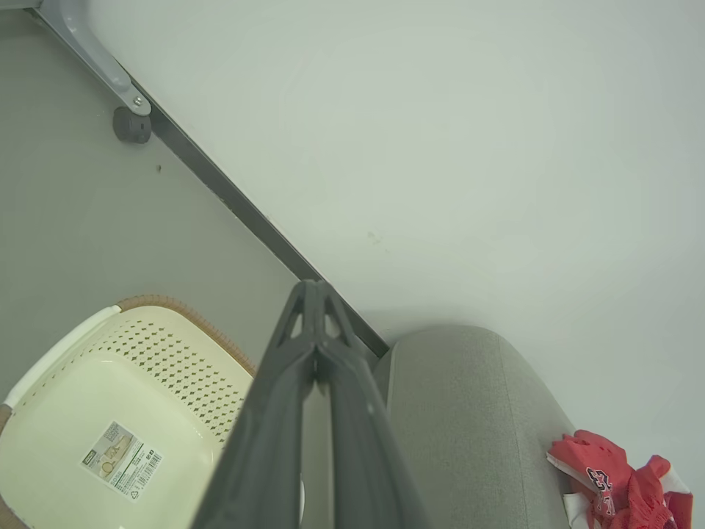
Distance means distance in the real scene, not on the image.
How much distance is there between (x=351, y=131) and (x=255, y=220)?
0.260 meters

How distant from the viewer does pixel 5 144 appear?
40.2cm

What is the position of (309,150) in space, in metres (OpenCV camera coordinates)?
(-0.074, -0.196, 0.611)

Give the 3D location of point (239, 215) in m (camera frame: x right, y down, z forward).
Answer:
(-0.230, -0.100, 0.704)

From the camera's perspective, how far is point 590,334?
0.770 m

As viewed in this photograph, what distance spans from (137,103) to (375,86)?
1.235ft

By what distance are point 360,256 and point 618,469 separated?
526 millimetres

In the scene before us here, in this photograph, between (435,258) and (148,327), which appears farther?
(435,258)

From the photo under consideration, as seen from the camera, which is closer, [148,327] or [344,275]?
[148,327]

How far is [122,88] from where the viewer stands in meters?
0.521

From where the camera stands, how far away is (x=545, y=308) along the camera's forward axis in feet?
2.446

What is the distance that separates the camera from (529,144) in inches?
22.20

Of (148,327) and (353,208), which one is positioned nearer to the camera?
(148,327)

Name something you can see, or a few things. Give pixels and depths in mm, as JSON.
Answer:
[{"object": "paper sticker", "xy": [121, 459], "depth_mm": 385}]

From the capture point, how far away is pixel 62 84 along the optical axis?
0.499 m

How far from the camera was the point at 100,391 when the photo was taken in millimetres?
397

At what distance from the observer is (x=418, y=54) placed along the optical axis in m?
0.510

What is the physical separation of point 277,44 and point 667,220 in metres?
0.662
